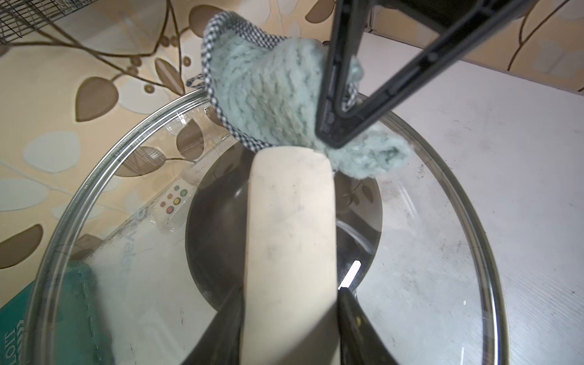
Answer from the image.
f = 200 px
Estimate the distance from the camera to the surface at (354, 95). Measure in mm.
Around 91 millimeters.
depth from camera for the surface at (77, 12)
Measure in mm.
Around 294 millimeters.
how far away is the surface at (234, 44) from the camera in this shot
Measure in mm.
Around 112 millimeters.
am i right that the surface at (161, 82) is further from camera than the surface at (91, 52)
Yes.
